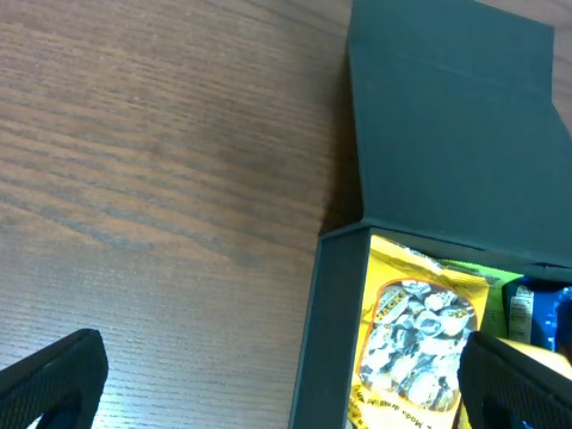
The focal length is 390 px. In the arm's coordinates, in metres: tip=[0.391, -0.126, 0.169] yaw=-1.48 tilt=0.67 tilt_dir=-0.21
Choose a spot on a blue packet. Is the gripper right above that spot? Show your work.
Blue packet: pixel (534, 302)
Where the gripper would land: (217, 307)
Gap right in the image ≈ 0.222 m
Gap up in the image ≈ 0.006 m
Image right, in the arm's axes = (cos(yaw), sin(yaw)) = (cos(-1.48), sin(-1.48)) = (0.091, -0.996)
Image up, in the arm's axes = (-sin(yaw), cos(yaw)) = (0.996, 0.091)
Move = gap right × image right + gap up × image up = 0.222 × (0.091, -0.996) + 0.006 × (0.996, 0.091) = (0.026, -0.221) m
Target = tip + move = (0.391, -0.126) + (0.026, -0.221) = (0.417, -0.347) m
Distance to move = √(0.026² + (-0.221)²) = 0.223 m
Lined up (within 0.02 m)? 0.223 ≥ 0.02, so no
